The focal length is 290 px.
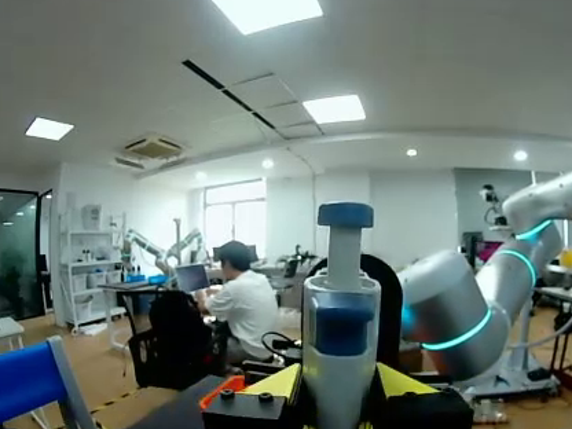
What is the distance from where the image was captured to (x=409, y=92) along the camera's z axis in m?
2.576

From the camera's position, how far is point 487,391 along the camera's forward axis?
4.417 feet

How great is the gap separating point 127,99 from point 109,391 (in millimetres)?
2654

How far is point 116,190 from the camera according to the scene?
464.5 centimetres

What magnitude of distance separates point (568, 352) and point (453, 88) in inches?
116.81

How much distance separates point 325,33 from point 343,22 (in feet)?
0.568

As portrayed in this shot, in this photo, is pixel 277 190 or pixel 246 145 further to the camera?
pixel 277 190

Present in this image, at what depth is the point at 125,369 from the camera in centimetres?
224.7

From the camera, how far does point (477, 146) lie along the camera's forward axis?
3.432 metres

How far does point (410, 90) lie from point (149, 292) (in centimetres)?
275.9

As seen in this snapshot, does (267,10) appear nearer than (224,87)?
Yes

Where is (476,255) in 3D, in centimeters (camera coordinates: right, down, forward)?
(318.1, 60.7, 412.6)

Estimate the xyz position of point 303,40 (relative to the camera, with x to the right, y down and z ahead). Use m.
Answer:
(0.071, -1.326, 1.932)

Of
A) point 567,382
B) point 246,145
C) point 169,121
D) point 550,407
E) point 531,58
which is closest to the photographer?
point 550,407

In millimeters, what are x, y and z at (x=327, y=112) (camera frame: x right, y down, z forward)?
(431, -1159, 3118)

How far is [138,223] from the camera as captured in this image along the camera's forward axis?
5.068m

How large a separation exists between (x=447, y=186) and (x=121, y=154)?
554.1cm

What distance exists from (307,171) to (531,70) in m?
4.140

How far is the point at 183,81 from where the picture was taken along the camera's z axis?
2.385 meters

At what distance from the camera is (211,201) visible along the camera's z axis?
6.190 meters

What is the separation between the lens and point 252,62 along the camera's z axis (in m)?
2.219

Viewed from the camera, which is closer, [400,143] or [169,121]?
[169,121]

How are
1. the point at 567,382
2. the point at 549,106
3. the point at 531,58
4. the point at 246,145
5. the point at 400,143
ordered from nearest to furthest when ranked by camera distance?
the point at 567,382
the point at 531,58
the point at 549,106
the point at 400,143
the point at 246,145
